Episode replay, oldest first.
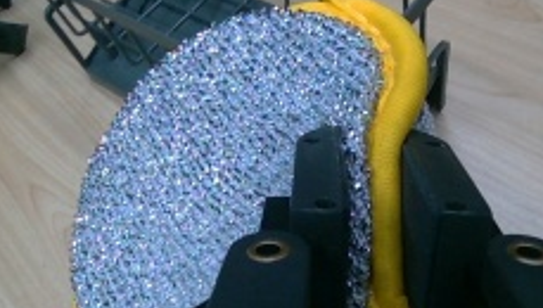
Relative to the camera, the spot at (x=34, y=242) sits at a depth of 12.6 in.
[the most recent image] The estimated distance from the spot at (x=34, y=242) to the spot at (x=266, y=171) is 9.7 in.
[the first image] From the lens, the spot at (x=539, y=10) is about 12.4 in away.
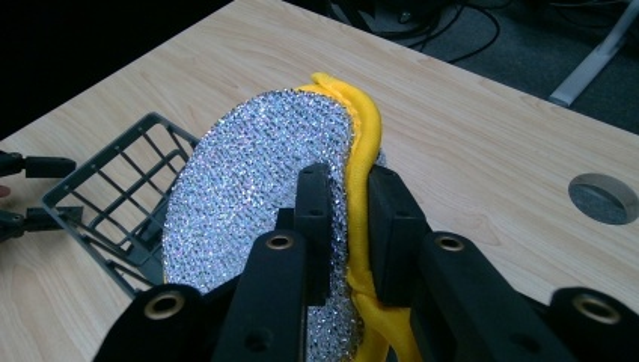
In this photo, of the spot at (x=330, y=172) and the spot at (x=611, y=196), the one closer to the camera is the spot at (x=330, y=172).
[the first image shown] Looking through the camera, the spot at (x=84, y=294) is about 5.4 in away.
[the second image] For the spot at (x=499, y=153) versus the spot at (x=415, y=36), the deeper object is the spot at (x=415, y=36).
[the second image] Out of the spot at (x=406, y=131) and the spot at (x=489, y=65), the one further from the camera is the spot at (x=489, y=65).
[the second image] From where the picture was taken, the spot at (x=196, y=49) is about 18.2 in away.
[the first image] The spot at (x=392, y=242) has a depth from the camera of 3.7 in.
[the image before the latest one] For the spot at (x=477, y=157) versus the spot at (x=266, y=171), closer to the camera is the spot at (x=266, y=171).
